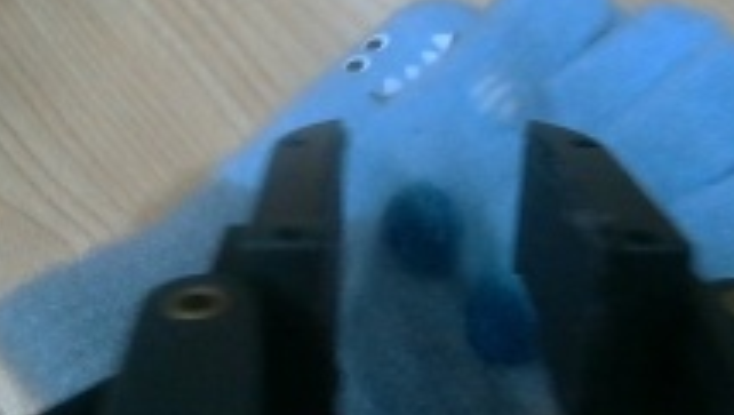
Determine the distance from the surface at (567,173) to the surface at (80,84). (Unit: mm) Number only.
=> 122
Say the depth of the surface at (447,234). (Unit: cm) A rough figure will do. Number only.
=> 9
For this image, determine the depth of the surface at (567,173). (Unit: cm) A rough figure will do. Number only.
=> 8
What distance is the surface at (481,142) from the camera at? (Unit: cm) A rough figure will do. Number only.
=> 10
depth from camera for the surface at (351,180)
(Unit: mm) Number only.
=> 98
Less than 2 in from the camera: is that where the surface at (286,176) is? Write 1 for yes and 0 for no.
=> 0
